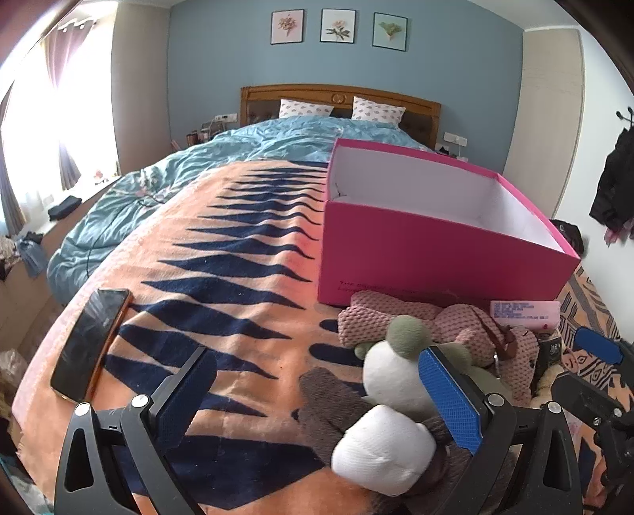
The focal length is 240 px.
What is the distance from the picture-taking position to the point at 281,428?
0.140 metres

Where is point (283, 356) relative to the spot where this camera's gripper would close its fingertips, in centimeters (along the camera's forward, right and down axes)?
(5.3, -2.7, 2.6)

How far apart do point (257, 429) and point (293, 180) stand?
0.432 meters

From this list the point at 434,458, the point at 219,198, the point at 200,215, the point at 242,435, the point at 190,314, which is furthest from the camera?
the point at 219,198

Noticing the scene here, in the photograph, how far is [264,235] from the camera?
0.298m

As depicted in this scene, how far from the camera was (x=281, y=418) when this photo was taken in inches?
5.76

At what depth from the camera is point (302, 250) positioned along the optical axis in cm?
28.0

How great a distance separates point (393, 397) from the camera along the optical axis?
0.127 meters

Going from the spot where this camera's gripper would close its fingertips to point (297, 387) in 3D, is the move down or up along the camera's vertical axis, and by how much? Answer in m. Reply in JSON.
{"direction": "down", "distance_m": 0.044}

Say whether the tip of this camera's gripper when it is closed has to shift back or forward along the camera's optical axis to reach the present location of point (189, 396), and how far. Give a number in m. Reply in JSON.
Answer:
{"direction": "back", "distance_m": 0.056}

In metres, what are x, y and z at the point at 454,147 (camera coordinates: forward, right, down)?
(1.753, 1.250, -1.211)

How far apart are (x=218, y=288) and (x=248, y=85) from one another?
2.325 m

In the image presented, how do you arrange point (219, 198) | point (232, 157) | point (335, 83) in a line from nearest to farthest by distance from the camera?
point (219, 198)
point (232, 157)
point (335, 83)

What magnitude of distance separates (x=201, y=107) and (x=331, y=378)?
8.831ft

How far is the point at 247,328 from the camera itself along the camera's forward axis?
19.9 centimetres

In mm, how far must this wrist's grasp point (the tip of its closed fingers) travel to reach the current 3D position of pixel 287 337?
72

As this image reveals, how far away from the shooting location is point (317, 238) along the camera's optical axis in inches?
12.02

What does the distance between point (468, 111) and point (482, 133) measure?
255mm

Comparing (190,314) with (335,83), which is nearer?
(190,314)

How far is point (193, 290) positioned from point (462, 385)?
238mm

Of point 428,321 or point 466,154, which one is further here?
point 466,154

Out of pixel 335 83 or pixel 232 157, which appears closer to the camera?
pixel 232 157

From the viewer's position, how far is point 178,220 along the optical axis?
1.088 feet

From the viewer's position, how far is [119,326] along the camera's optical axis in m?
0.183

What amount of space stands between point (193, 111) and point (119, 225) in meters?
2.111

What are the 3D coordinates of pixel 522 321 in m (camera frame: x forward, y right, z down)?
(0.163, 0.186, 0.039)

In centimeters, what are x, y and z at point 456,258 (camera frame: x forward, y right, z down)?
(16.4, 10.5, -1.6)
